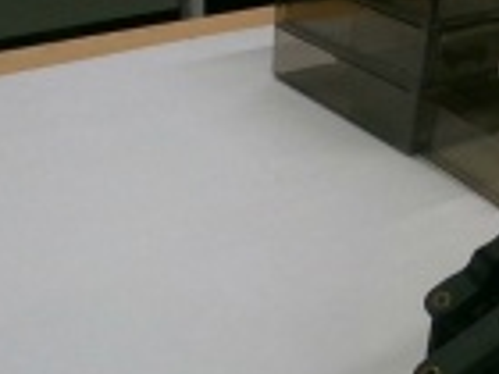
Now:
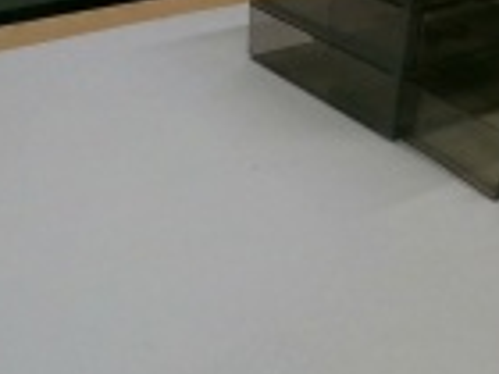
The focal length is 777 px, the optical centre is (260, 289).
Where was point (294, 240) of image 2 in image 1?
[315, 247]
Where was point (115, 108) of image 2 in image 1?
[145, 123]
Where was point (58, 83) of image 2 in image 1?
[91, 99]
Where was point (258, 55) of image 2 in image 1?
[282, 74]
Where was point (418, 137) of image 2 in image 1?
[435, 152]
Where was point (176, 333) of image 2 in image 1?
[202, 331]
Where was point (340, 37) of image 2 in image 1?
[361, 57]
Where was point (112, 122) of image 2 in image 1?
[142, 136]
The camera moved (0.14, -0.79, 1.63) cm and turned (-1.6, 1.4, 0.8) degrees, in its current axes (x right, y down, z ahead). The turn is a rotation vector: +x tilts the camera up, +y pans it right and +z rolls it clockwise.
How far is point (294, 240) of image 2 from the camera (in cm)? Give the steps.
Match in image 1: (315, 247)
Lens distortion: small
With the camera's turn undone = (315, 247) rotated by (1.6, -1.4, -0.8) degrees = (295, 225)
Disparity in y = 225 − 240 = -15 px
Pixels from centre = 225 − 289 = -64 px
Depth = (focal length × move down − pixels from centre × move ahead) ÷ disparity = (777 × (-0.79) − (-64) × 1.63) ÷ (-15) = (-613.83 − (-104.32)) ÷ (-15) = -509.51 ÷ (-15) = 34.0 cm
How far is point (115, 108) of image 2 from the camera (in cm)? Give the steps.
Match in image 1: (145, 123)
Lens distortion: small
With the camera's turn undone = (145, 123) rotated by (1.6, -1.4, -0.8) degrees = (122, 101)
Disparity in x = 122 − 115 = 7 px, too small to triangulate
Depth ≈ 42.9 cm
